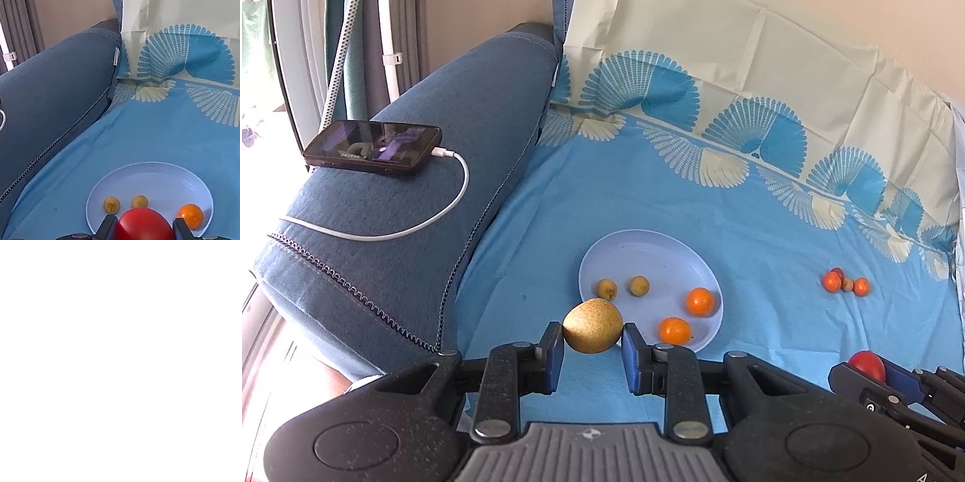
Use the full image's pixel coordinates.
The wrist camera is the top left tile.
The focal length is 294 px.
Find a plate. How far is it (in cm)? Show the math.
Pixel: (149, 176)
Opposite edges: (89, 195), (212, 199)
Size in the image = √((212 − 89)² + (199 − 195)²) = 123 px
Real size ≈ 20.0 cm
Distance = focal length × real size ÷ size in the image = 294 × 20.0 ÷ 123 = 47.8 cm
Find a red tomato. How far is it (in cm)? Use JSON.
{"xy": [145, 238], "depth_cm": 12.1}
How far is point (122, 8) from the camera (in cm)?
78.8
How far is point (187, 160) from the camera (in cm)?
55.8
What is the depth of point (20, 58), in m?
1.037
